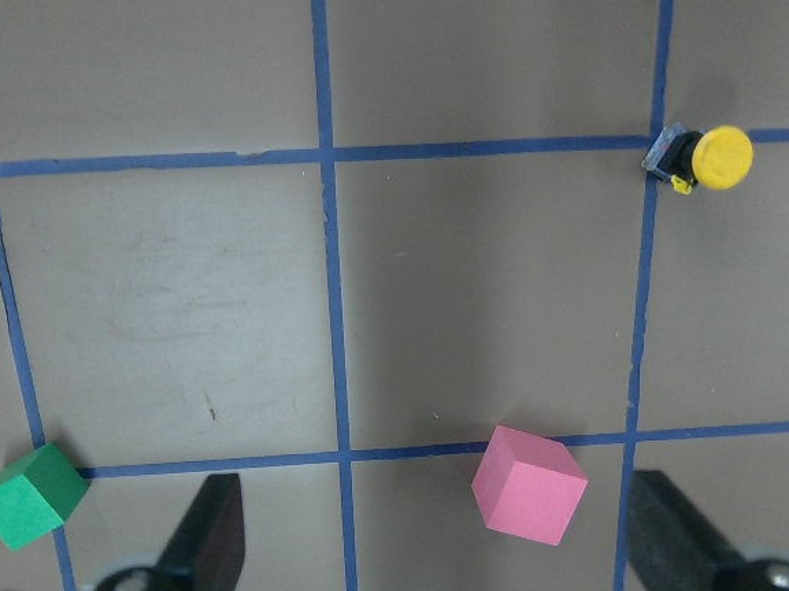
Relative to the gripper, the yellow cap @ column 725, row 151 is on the right.
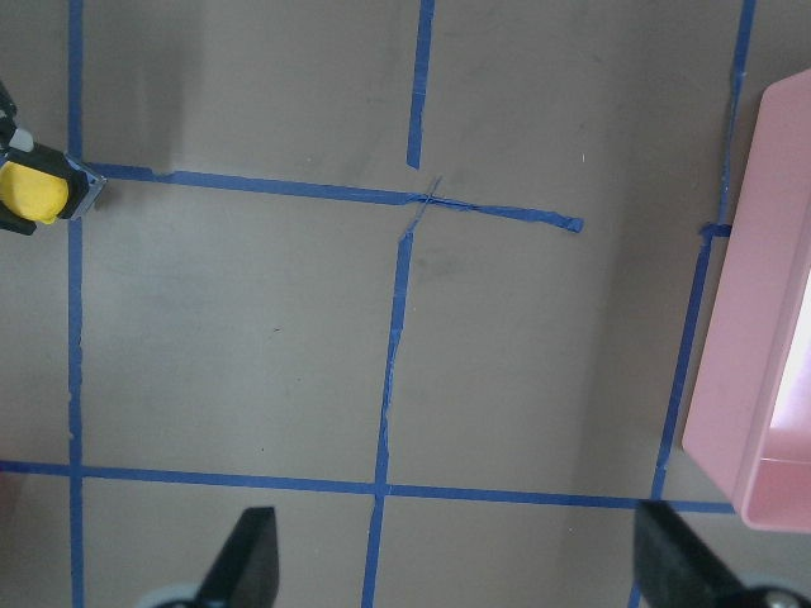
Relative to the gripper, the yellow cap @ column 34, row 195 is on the left.
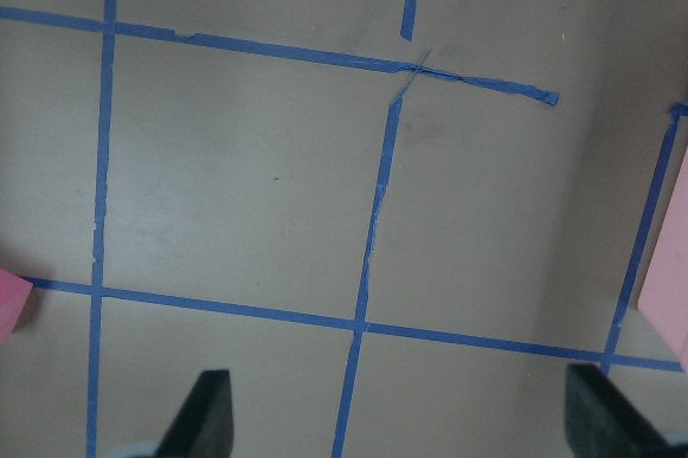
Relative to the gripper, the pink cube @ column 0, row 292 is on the left.
